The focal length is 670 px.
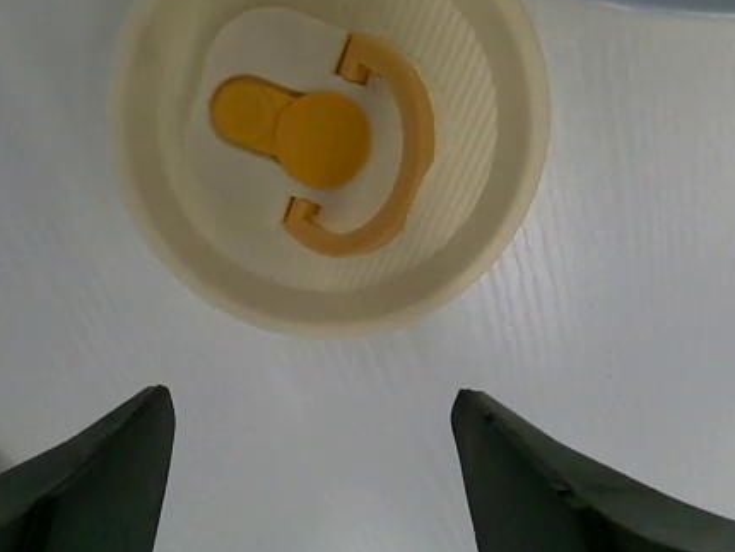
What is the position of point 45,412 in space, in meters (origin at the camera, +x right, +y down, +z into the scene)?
(-0.113, 0.048, 0.224)

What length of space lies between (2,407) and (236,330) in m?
0.090

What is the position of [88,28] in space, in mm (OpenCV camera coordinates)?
(-75, -66, 178)

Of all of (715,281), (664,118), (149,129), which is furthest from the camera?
(715,281)

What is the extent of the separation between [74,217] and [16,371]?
0.062 metres

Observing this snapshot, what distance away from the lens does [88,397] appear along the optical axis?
222 millimetres

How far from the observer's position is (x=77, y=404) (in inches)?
8.80

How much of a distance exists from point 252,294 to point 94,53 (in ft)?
0.258

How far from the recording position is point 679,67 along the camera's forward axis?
18.8 cm

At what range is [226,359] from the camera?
0.219 meters

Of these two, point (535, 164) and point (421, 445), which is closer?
point (535, 164)

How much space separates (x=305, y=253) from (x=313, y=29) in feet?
0.195

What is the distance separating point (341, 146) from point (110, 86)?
6.1cm

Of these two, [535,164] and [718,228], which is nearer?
[535,164]

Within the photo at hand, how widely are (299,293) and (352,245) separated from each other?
2.6cm

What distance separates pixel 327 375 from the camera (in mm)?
222

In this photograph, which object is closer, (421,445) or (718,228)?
(718,228)

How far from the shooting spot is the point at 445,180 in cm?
18.5

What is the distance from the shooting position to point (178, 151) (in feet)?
0.577

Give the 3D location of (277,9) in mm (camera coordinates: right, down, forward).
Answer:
(-22, -65, 164)

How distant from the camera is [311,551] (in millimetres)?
253

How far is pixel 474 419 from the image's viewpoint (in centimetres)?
13.3

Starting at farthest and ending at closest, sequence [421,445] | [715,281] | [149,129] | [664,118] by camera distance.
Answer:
[421,445], [715,281], [664,118], [149,129]
